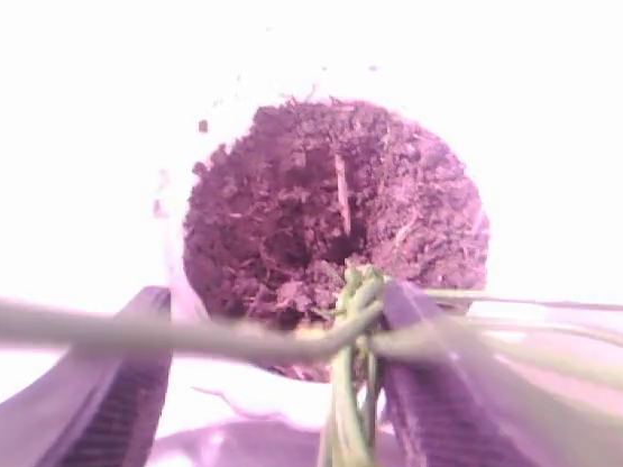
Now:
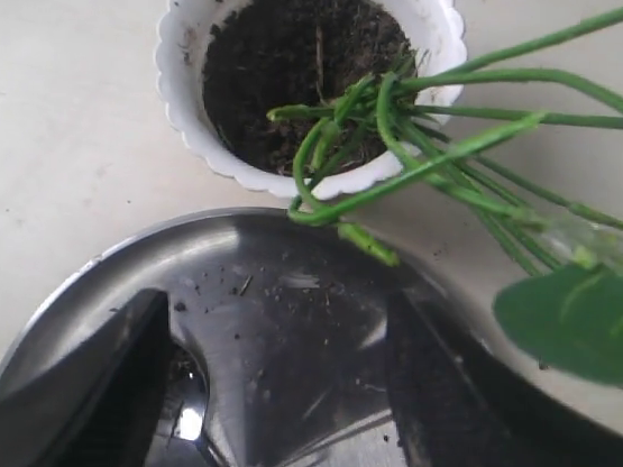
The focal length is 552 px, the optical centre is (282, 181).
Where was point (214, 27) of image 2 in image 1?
[198, 165]
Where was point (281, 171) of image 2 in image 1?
[300, 370]
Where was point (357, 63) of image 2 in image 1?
[395, 197]
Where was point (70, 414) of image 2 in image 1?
on the gripper
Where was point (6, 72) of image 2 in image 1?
out of view
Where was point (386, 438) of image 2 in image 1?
out of view
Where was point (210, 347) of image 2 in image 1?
out of view
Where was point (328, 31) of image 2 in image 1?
[351, 160]
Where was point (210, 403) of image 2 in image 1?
out of view
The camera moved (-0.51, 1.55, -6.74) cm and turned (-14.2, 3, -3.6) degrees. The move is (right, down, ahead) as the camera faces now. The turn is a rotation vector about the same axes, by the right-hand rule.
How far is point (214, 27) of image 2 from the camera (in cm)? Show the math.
Same point in image 1: (198, 165)
Lens distortion: small
With the camera's turn undone = (198, 165) rotated by (14.2, -3, 3.6) degrees = (170, 17)
Parallax in x = 170 - 214 = -44 px
Pixels from centre = 170 - 282 = -112 px
Depth = (focal length × move right - pixels from centre × move ahead) / parallax = (552 × (-0.51) - (-112) × (-6.74)) / (-44) = (-281.52 - 754.88) / (-44) = -1036.4 / (-44) = 23.6 cm
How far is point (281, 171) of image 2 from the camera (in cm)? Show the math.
Same point in image 1: (300, 370)
Lens distortion: small
With the camera's turn undone = (300, 370) rotated by (14.2, -3, 3.6) degrees = (264, 226)
Parallax in y = 226 - 171 = 55 px
Pixels from centre = 226 - 181 = 45 px
Depth = (focal length × move down - pixels from centre × move ahead) / parallax = (552 × 1.55 - 45 × (-6.74)) / 55 = (855.6 - (-303.3)) / 55 = 1158.9 / 55 = 21.1 cm
